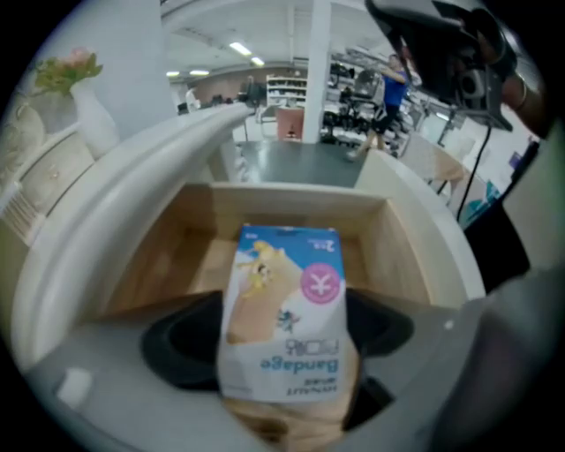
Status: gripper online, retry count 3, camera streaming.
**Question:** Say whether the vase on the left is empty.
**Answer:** No, it has flowers in it.

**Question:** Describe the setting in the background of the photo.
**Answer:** It is a bright indoor room, like a lab or workshop, with ceiling lights, shelves and equipment.

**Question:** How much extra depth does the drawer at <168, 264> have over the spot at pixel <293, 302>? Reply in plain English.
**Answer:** I'd say 49 mm.

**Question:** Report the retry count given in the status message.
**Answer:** The retry count is 3.

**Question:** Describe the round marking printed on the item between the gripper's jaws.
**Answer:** It is a pink circle with a white symbol inside it.

